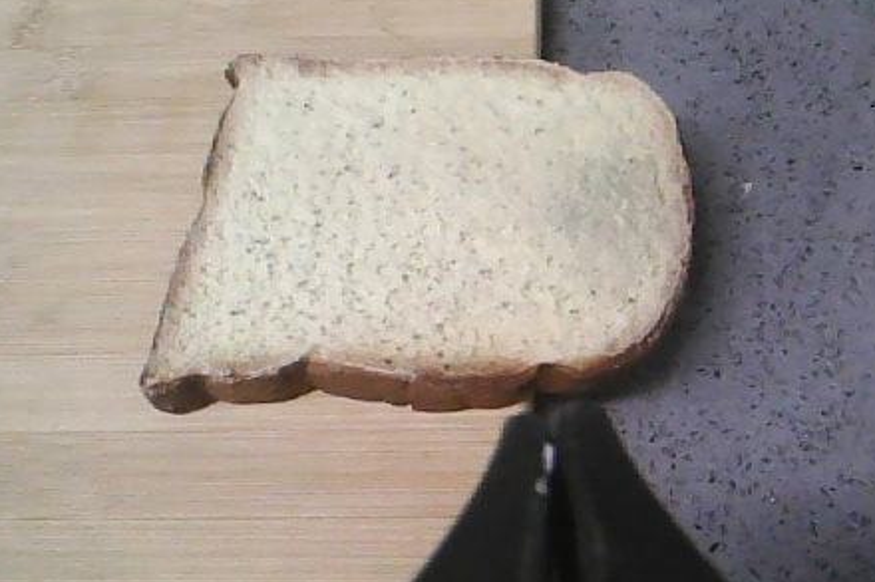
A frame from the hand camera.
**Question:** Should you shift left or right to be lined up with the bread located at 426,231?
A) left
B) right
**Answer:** A) left

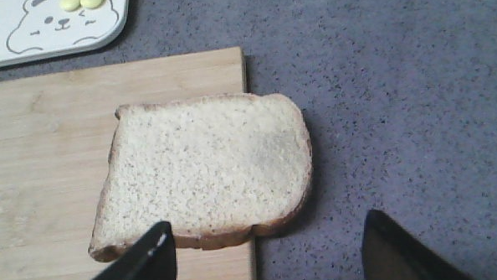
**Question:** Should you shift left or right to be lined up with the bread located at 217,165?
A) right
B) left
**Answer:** B) left

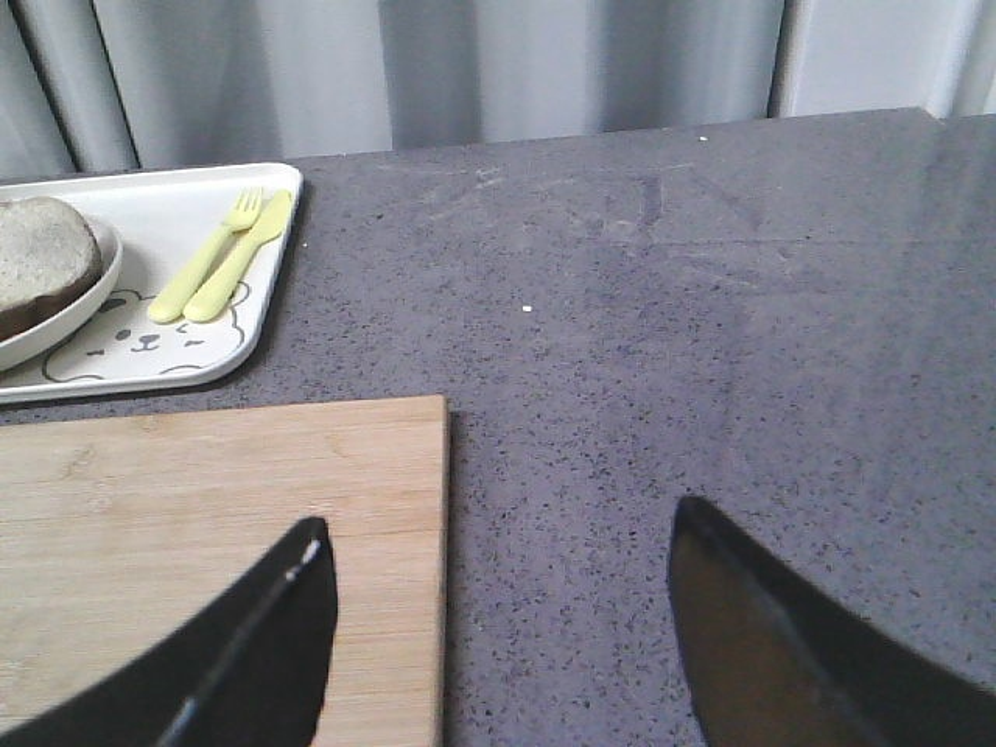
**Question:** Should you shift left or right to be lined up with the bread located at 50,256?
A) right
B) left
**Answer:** B) left

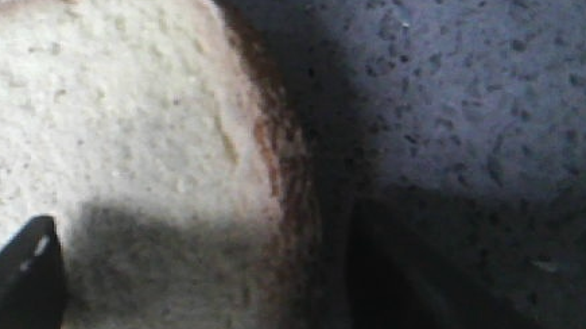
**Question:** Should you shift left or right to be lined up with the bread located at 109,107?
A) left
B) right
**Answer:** A) left

